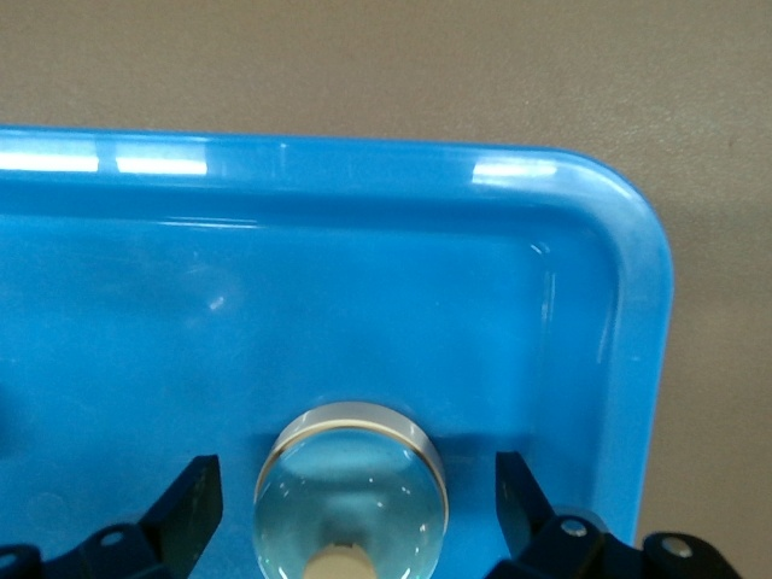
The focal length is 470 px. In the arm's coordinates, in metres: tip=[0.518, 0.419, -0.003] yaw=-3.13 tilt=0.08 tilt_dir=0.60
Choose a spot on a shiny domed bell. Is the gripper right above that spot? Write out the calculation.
Shiny domed bell: pixel (349, 483)
Where the gripper would land: (358, 461)
Gap right in the picture: about 0.001 m
Gap up in the picture: about 0.010 m (measured parallel to the ground, though from here the point appears below the landing spot)
Picture right, in the arm's axes = (cos(yaw), sin(yaw)) = (cos(-3.13), sin(-3.13)) = (-1.000, -0.012)
Picture up, in the arm's axes = (-sin(yaw), cos(yaw)) = (0.012, -1.000)
Move = gap right * picture right + gap up * picture up = 0.001 * (-1.000, -0.012) + 0.010 * (0.012, -1.000) = (-0.001, -0.010) m
Target = tip + move = (0.518, 0.419) + (-0.001, -0.010) = (0.517, 0.409) m
Length of the move = sqrt((-0.001)^2 + (-0.010)^2) = 0.010 m
Lined up (within 0.02 m)? 0.010 < 0.02, so yes
